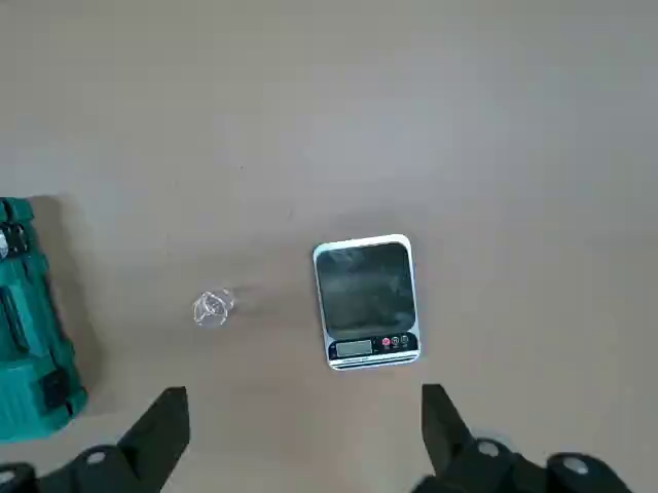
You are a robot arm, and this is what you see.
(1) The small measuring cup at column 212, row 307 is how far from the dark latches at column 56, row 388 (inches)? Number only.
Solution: 10
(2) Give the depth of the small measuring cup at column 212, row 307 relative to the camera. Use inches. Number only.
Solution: 24
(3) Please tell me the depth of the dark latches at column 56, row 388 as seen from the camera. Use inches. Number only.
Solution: 23
